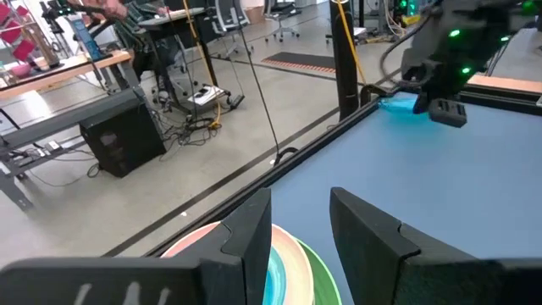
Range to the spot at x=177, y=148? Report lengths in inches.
It's about 96.3 inches away.
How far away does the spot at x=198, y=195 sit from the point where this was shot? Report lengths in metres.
It's about 1.877 metres away.
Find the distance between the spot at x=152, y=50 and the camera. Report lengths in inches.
About 100.7 inches from the camera.
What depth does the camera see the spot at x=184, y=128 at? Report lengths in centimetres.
Around 268.2 centimetres.
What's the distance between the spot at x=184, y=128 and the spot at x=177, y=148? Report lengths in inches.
Close to 12.3 inches.
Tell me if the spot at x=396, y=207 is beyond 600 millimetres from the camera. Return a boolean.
false
